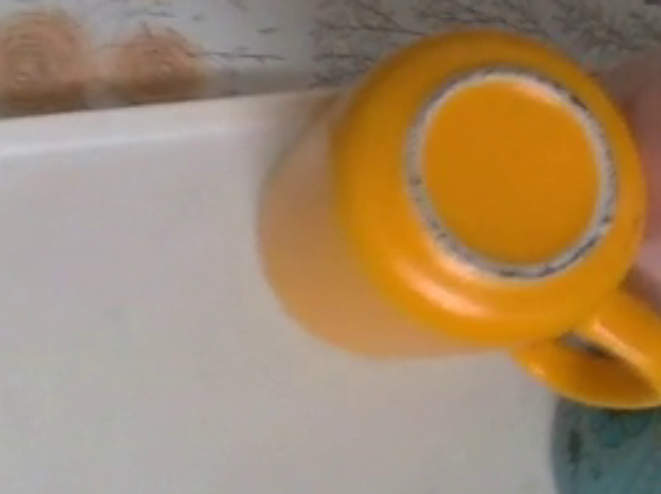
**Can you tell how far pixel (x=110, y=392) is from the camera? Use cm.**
30.0 cm.

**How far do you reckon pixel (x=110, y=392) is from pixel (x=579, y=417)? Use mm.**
144 mm.

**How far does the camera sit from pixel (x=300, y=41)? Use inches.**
13.3 in.

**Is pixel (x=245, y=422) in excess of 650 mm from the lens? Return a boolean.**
False

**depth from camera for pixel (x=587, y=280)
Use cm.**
24.2 cm.

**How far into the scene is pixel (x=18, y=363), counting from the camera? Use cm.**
29.4 cm.

